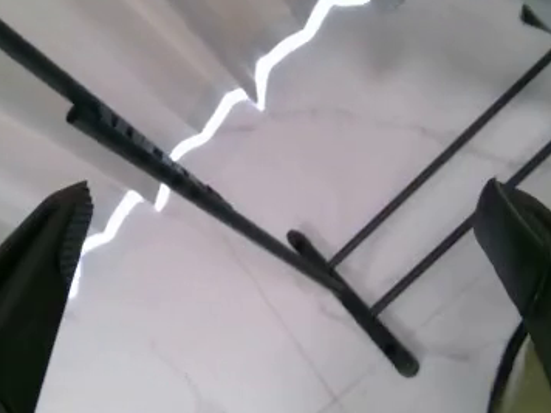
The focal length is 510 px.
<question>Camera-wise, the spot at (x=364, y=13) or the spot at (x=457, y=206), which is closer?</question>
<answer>spot at (x=457, y=206)</answer>
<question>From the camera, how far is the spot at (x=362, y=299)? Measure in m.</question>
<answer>1.05</answer>
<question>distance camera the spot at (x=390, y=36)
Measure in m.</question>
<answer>1.29</answer>
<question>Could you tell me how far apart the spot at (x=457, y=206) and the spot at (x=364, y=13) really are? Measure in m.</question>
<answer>0.61</answer>
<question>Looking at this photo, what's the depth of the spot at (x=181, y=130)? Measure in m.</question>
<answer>1.40</answer>
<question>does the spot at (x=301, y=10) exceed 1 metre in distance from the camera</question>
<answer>Yes</answer>
